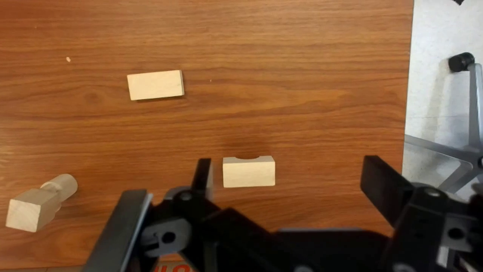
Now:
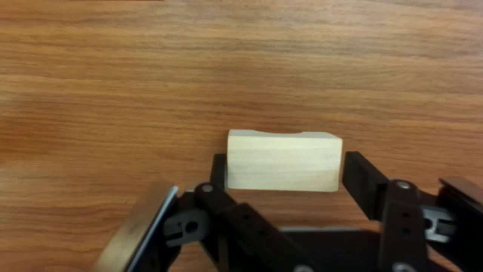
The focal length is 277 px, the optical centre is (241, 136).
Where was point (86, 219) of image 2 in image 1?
hidden
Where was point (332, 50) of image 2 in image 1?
[275, 114]
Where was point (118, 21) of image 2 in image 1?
[167, 110]
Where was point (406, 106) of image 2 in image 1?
[315, 137]
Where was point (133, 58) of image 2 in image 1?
[176, 127]
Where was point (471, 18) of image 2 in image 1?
[339, 93]
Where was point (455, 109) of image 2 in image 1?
[339, 136]
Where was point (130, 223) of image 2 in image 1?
on the gripper
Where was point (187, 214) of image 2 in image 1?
on the gripper
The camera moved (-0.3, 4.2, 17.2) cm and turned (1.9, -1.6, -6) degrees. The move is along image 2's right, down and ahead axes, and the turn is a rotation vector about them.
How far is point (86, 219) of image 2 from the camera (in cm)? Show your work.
Match in image 1: hidden, so can't triangulate
Depth ≈ 19.3 cm
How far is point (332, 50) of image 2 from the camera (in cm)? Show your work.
Match in image 1: (275, 114)
Lens distortion: small
Without the rotation = (275, 114) rotated by (-1.9, 1.6, 6) degrees = (284, 127)
Parallax in y = 127 - 50 = 77 px
Pixels from centre = 127 - 136 = -9 px
Depth = (focal length · move down - pixels from centre · move ahead) / parallax = (277 · 4.2 - (-9) · 17.2) / 77 = (1163.4 - (-154.8)) / 77 = 1318.2 / 77 = 17.1 cm
